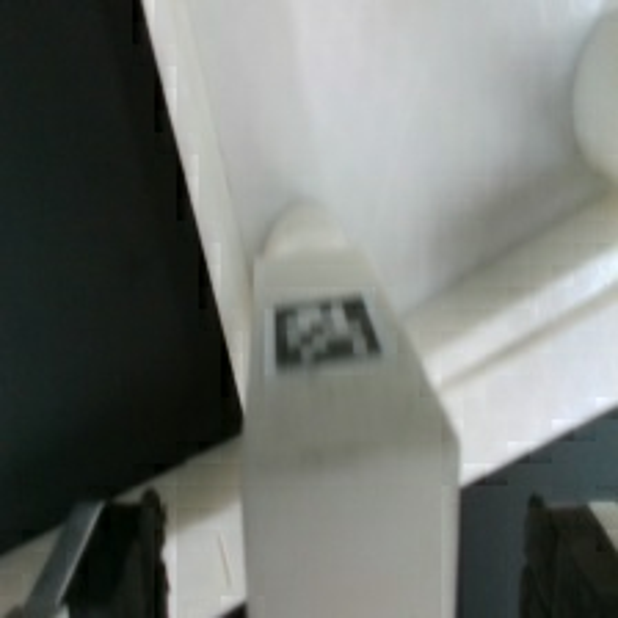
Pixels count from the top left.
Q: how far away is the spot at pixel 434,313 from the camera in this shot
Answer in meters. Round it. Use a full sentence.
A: The spot at pixel 434,313 is at a depth of 0.15 meters.
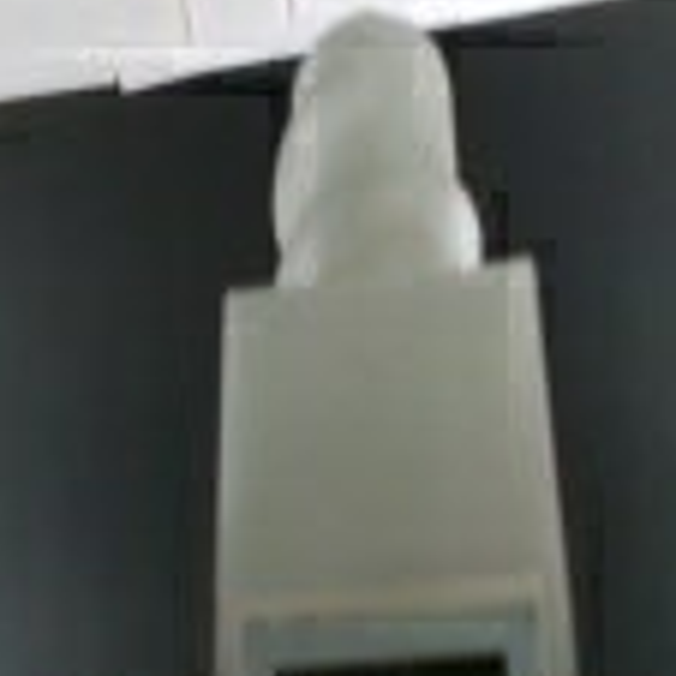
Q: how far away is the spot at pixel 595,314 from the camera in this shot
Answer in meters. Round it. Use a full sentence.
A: The spot at pixel 595,314 is at a depth of 0.25 meters.
